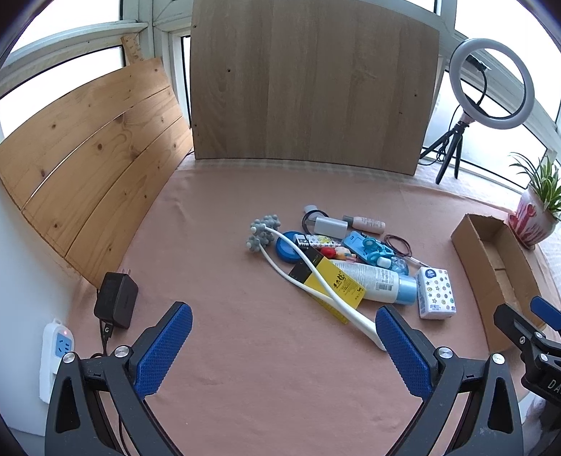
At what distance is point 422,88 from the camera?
359 mm

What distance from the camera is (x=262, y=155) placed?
48.8 centimetres

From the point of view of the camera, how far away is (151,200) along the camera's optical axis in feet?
1.239

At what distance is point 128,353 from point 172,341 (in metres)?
0.024

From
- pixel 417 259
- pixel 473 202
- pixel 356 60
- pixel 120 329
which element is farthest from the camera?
pixel 473 202

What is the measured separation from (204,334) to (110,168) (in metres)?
0.294

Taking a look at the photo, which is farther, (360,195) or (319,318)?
(360,195)

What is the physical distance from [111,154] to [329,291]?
391 mm

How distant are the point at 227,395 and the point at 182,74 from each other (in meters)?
0.679

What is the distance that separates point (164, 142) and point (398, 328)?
20.13 inches

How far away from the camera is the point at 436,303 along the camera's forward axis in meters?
0.229

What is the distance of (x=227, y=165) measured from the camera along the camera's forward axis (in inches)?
18.58

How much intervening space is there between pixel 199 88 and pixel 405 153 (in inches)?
19.73

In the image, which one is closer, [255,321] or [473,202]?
[255,321]

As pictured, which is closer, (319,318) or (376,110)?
(319,318)

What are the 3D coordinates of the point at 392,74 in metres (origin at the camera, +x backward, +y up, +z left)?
(-0.353, 0.340, -0.242)

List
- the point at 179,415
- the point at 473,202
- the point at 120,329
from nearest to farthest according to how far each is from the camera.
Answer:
the point at 179,415 < the point at 120,329 < the point at 473,202

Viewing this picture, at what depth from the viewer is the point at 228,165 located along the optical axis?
470 mm

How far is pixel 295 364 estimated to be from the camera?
21.0 cm

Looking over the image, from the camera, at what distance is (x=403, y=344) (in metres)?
0.073

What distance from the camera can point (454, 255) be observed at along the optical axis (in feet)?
1.048

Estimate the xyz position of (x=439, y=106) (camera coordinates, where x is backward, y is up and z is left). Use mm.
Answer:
(-472, 377, -477)

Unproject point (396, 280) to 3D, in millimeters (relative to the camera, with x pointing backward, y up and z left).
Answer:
(-252, -67, -150)
